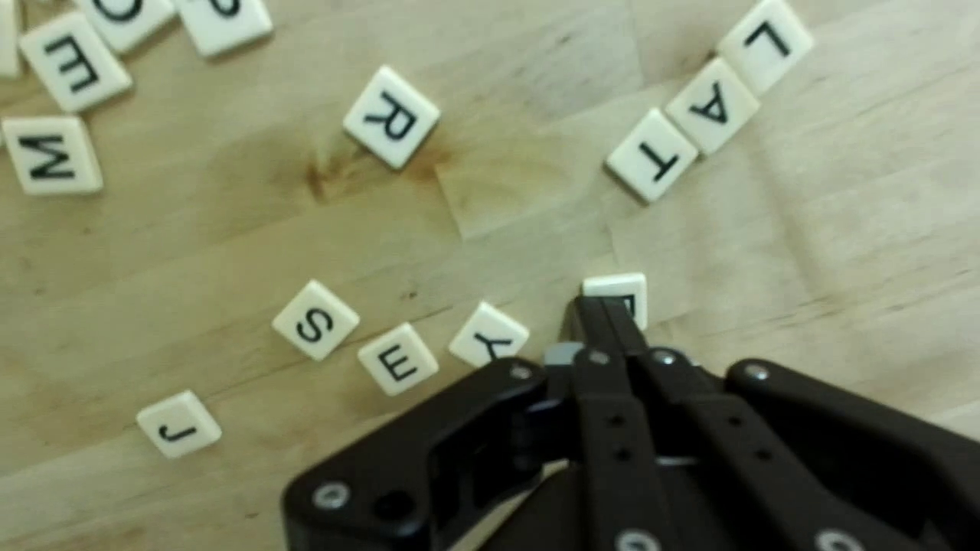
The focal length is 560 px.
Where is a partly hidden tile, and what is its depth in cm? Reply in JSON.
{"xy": [491, 337], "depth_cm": 17.3}
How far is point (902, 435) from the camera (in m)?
0.099
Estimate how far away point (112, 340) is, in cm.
16.9
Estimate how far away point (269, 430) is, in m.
0.184
